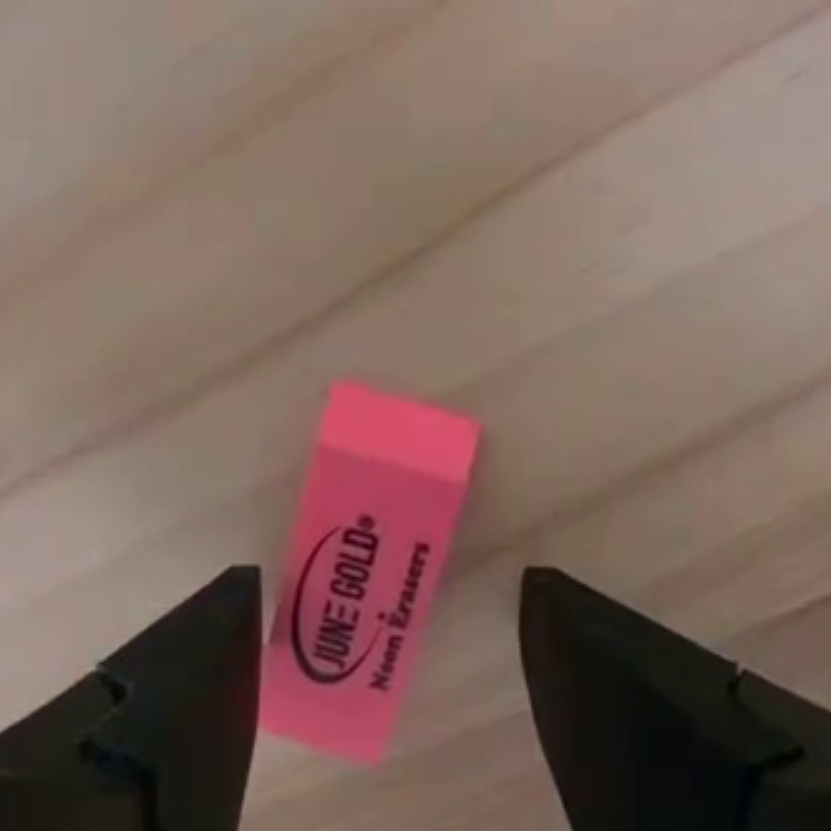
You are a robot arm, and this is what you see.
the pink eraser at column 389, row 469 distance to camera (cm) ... 10
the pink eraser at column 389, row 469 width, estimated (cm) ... 2
